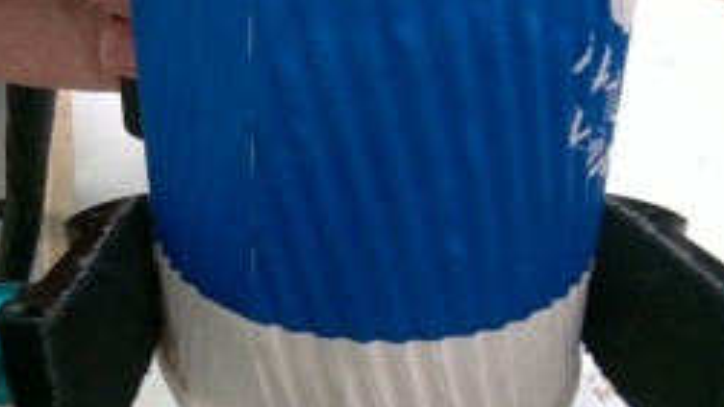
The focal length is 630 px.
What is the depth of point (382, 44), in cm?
6.6
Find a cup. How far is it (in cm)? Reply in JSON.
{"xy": [370, 186], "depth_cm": 7.3}
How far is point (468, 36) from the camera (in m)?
0.066
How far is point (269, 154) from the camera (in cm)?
7.3
